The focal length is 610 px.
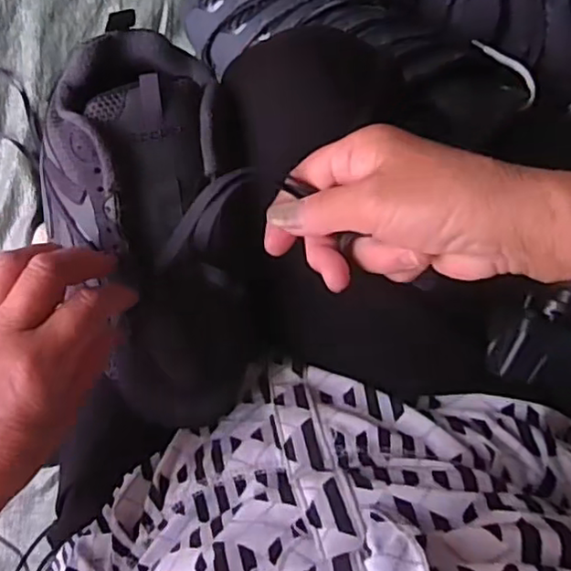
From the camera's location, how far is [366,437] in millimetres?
358

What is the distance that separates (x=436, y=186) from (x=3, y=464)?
0.762 ft

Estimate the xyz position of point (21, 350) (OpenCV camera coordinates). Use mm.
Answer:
(-122, 29, 263)

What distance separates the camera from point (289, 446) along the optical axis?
35.4 centimetres

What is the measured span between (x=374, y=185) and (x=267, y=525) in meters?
0.16

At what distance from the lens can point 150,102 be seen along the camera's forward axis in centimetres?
32.4

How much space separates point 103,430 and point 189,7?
46.9 cm

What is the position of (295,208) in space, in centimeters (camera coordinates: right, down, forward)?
(0.1, -4.2, 32.1)

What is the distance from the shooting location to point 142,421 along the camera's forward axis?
1.195 ft

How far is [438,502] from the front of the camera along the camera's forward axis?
0.968 ft

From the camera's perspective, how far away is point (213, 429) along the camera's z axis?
383 mm

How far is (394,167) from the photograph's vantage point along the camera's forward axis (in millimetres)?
286

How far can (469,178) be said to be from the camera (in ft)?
0.90

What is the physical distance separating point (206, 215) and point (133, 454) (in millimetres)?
155

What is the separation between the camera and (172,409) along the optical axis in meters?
0.36

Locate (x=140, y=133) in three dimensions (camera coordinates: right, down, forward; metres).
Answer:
(-0.084, -0.086, 0.326)
